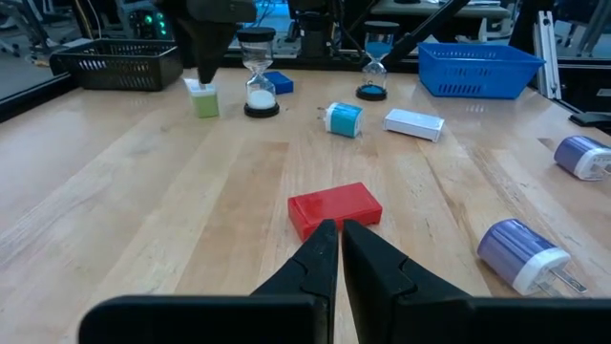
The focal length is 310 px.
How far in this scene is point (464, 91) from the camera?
0.447 m

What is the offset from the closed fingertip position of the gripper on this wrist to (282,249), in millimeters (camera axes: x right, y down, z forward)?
(-28, 31, 99)

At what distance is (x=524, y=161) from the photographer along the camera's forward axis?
1.009ft

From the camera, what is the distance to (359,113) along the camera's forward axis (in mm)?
333

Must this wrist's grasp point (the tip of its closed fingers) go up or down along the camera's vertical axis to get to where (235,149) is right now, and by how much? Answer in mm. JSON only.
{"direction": "up", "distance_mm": 46}

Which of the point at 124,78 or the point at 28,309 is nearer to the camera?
the point at 28,309

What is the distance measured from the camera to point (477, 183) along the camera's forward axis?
275 millimetres

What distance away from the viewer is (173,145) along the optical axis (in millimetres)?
325

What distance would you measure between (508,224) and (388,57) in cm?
42.6

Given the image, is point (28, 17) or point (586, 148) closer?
point (586, 148)

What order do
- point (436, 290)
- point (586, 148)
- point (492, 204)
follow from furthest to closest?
1. point (586, 148)
2. point (492, 204)
3. point (436, 290)

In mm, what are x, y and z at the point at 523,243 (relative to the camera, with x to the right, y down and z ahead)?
(124, 39, 176)

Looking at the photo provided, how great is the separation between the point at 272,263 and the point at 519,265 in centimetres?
14.4

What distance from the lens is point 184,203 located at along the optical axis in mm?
248

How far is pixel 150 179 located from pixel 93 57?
11.15 inches

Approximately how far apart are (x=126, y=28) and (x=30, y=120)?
4138mm

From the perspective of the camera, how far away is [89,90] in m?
0.464

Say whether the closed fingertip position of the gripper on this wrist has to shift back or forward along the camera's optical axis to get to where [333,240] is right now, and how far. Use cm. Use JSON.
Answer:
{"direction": "back", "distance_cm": 2.3}

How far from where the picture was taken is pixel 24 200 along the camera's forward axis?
248mm

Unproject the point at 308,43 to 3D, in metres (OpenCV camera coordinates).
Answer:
(0.002, -0.240, 0.563)

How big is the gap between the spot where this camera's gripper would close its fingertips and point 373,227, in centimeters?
12.4

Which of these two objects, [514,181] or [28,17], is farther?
[28,17]

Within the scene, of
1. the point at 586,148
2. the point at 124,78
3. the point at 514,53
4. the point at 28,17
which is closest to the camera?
the point at 586,148

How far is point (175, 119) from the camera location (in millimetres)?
380

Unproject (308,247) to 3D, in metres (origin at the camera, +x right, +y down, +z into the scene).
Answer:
(0.000, 0.019, 0.082)

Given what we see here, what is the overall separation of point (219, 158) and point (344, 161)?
0.123 meters

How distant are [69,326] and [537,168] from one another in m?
0.385
